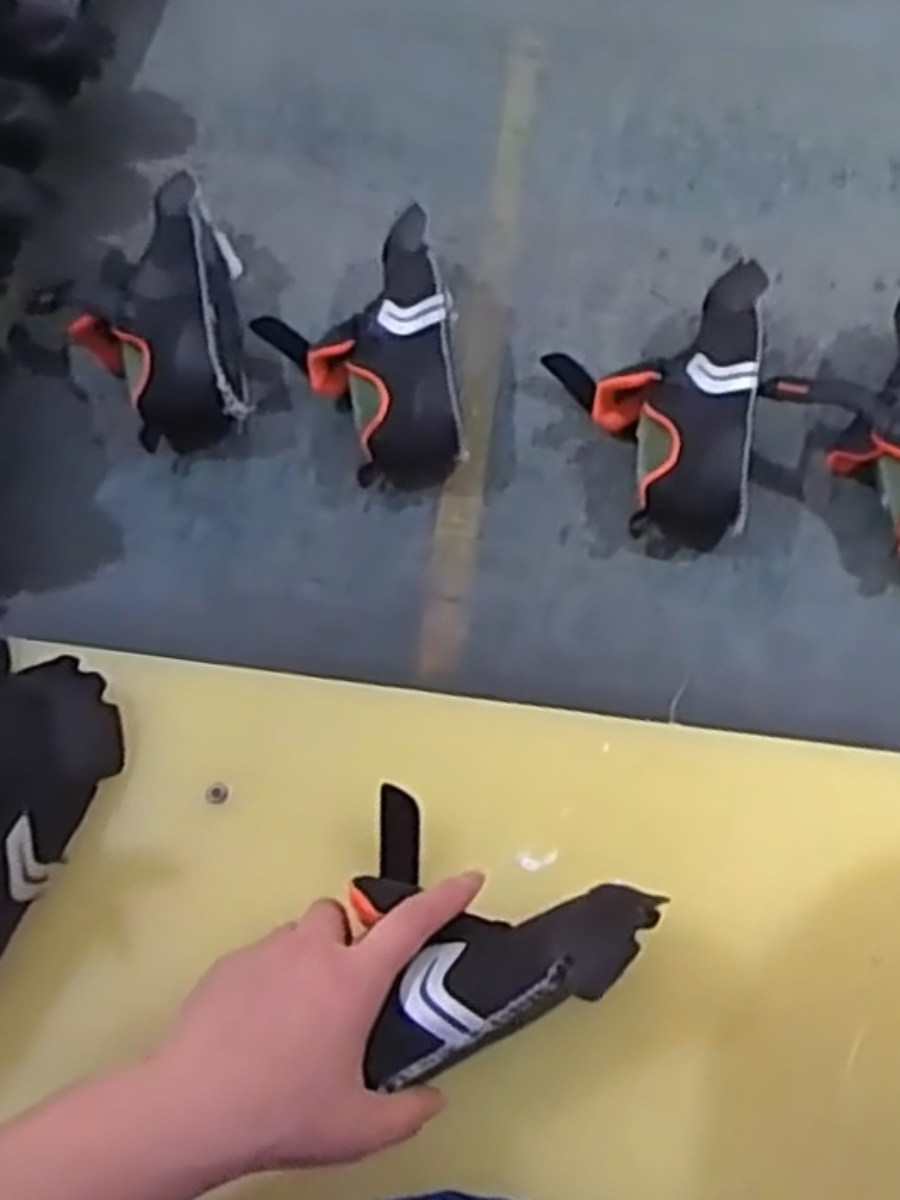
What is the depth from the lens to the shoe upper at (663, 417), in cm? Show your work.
Edge pixels: (751, 260), (636, 535)
Actual size across the line of sight ≈ 19.4 cm
Size in pixels = √((751 - 636)² + (535 - 260)²) = 298 px
Focal length ≈ 1110 px
Distance = focal length × actual size / size in pixels = 1110 × 19.4 / 298 = 72.3 cm
